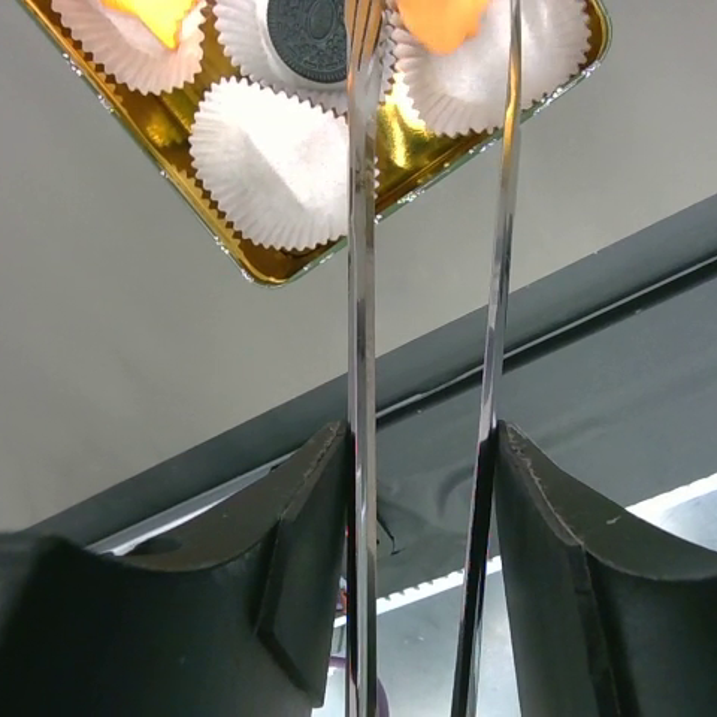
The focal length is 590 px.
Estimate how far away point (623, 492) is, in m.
0.347
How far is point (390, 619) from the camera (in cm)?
40.5
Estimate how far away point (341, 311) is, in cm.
31.1
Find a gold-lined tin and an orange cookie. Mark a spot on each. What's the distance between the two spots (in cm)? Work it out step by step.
Gold-lined tin: pixel (417, 157), depth ≈ 23.8 cm
Orange cookie: pixel (447, 33), depth ≈ 22.3 cm
Gap across the image ≈ 4.5 cm
Depth gap = 23.8 − 22.3 = 1.5 cm
Straight-line distance = √(gap across the image² + depth gap²) = √(4.5² + 1.5²) = 4.7 cm
